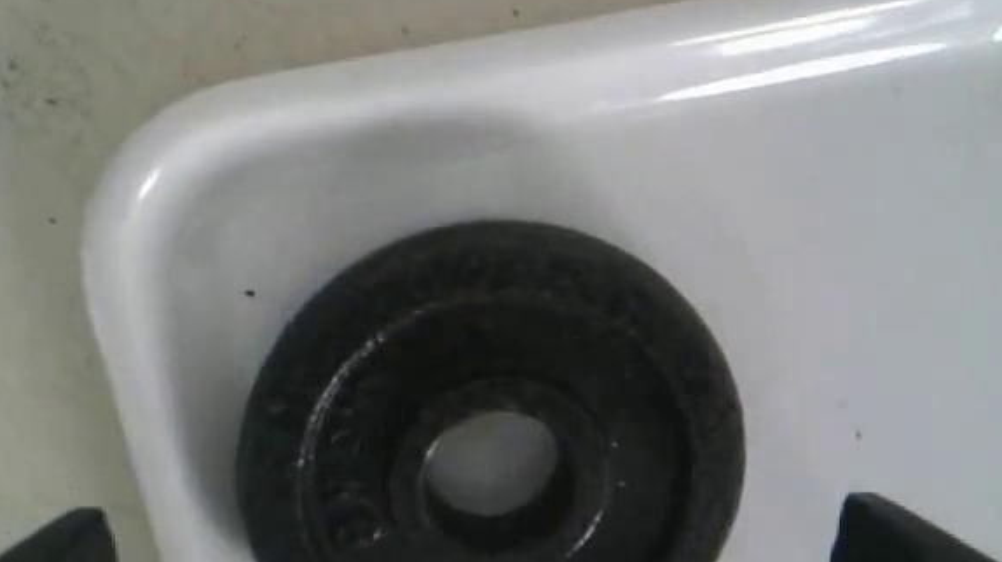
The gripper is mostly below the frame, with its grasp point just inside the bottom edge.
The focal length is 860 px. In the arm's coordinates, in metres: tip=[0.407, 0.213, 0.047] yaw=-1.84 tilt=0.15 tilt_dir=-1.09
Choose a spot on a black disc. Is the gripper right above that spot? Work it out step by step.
Black disc: pixel (463, 322)
Going straight down, the gripper lands at: (451, 439)
Error right in the picture ≈ 0.001 m
Error up in the picture ≈ 0.026 m
Picture right, in the arm's axes = (cos(yaw), sin(yaw)) = (cos(-1.84), sin(-1.84)) = (-0.266, -0.964)
Picture up, in the arm's axes = (-sin(yaw), cos(yaw)) = (0.964, -0.266)
Move = error right × picture right + error up × picture up = 0.001 × (-0.266, -0.964) + 0.026 × (0.964, -0.266) = (0.025, -0.008) m
New position = tip + move = (0.407, 0.213) + (0.025, -0.008) = (0.432, 0.205) m
Length of the move = √(0.025² + (-0.008)²) = 0.026 m
Lined up (within 0.02 m)? 0.026 ≥ 0.02, so no
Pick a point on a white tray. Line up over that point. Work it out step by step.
White tray: pixel (817, 149)
Going straight down, the gripper lands at: (451, 439)
Error right in the picture ≈ 0.068 m
Error up in the picture ≈ 0.055 m
Picture right, in the arm's axes = (cos(yaw), sin(yaw)) = (cos(-1.84), sin(-1.84)) = (-0.266, -0.964)
Picture up, in the arm's axes = (-sin(yaw), cos(yaw)) = (0.964, -0.266)
Move = error right × picture right + error up × picture up = 0.068 × (-0.266, -0.964) + 0.055 × (0.964, -0.266) = (0.035, -0.080) m
New position = tip + move = (0.407, 0.213) + (0.035, -0.080) = (0.442, 0.133) m
Length of the move = √(0.035² + (-0.080)²) = 0.087 m
Lined up to begin with (within 0.02 m)? 0.087 ≥ 0.02, so no
